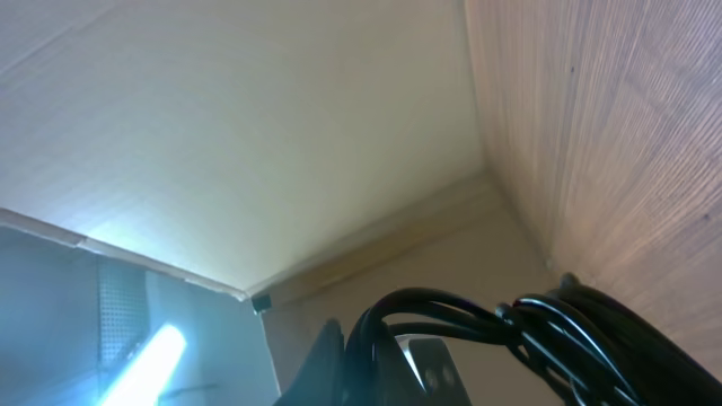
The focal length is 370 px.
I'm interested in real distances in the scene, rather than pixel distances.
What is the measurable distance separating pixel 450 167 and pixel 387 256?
11.15 inches

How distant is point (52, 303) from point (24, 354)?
0.322 feet

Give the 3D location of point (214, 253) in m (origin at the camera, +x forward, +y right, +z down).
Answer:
(0.852, -0.332, 0.119)

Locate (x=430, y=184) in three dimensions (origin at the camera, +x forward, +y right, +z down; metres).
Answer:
(0.893, 0.178, -0.043)

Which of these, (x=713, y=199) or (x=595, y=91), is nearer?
(x=713, y=199)

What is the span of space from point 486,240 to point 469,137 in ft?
0.847

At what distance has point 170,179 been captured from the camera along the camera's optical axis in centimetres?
61.7

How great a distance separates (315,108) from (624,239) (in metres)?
0.449

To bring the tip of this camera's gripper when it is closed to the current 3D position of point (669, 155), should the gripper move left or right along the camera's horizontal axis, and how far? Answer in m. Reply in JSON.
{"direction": "right", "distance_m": 0.226}

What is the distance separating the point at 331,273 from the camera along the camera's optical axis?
101.1cm

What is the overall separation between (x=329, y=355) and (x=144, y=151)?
0.585m

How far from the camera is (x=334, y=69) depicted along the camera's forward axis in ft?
1.761

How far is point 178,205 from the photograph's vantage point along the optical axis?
677mm

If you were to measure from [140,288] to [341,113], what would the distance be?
633 mm

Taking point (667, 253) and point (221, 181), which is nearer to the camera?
point (667, 253)

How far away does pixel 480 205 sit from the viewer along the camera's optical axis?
90.5 centimetres

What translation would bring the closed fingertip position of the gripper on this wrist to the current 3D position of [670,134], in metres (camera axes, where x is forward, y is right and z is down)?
(0.156, 0.218, -0.082)

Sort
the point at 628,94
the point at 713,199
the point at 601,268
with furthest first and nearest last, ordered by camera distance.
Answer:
the point at 601,268
the point at 628,94
the point at 713,199

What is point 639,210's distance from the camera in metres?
0.337

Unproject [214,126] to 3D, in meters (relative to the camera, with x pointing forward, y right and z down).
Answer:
(0.553, -0.216, -0.114)

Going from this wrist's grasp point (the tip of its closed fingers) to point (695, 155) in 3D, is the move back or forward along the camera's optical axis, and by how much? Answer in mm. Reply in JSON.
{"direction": "forward", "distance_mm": 144}

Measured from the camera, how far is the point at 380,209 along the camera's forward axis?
3.019 feet

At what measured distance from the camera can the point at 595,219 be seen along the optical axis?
44.2 centimetres

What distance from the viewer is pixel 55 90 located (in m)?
0.430

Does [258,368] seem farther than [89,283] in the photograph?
Yes

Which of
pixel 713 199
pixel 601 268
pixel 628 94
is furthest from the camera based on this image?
pixel 601 268

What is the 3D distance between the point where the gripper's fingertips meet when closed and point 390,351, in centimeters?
2.4
